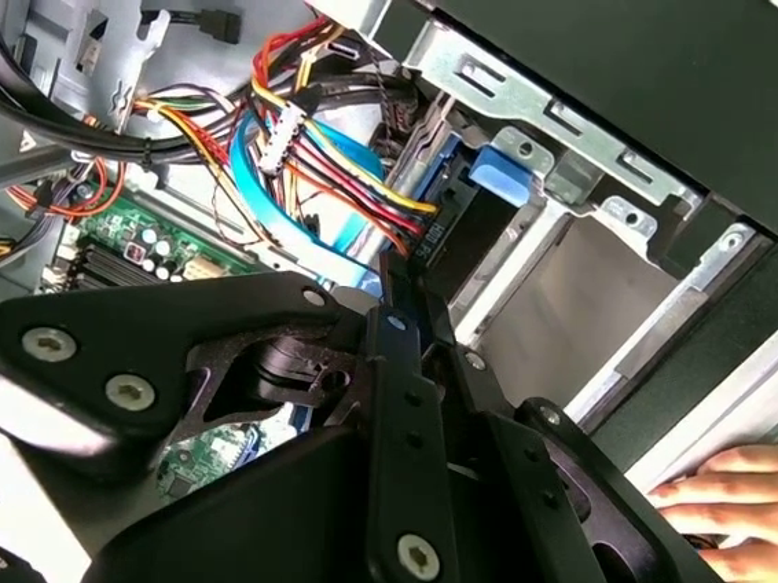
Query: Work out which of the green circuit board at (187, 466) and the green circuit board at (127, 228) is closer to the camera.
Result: The green circuit board at (127, 228).
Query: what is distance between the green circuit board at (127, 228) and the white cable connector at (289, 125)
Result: Roughly 20.9 cm.
